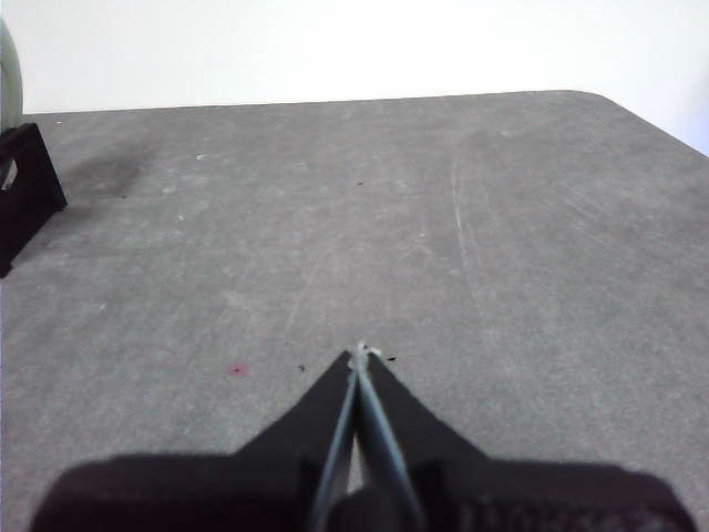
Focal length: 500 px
Operator: Find the distance between the point at x=117, y=391 and the point at x=561, y=273. (in inches)
Robot: about 11.7 inches
Operator: How far away does the point at x=117, y=391 sit from the point where this was shot (inches)?
Robot: about 10.8 inches
Operator: Checking: how far is the point at x=561, y=273 from my camera right now (inches)?
Robot: about 14.3 inches
Operator: Which of the point at x=62, y=216 and the point at x=644, y=442 is the camera farther from?
Robot: the point at x=62, y=216
